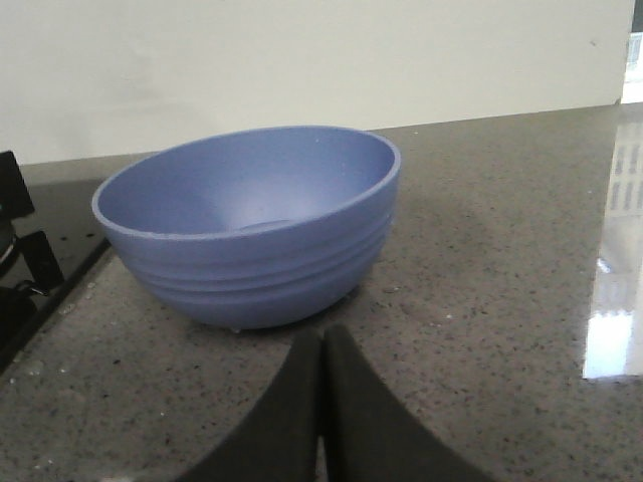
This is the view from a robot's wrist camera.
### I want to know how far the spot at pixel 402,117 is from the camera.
57 cm, roughly.

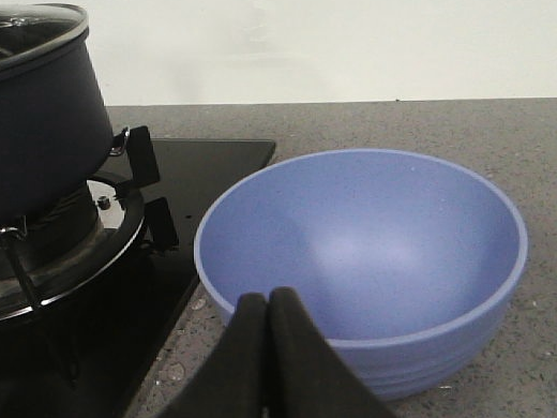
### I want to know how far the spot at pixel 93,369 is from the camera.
28 cm, roughly.

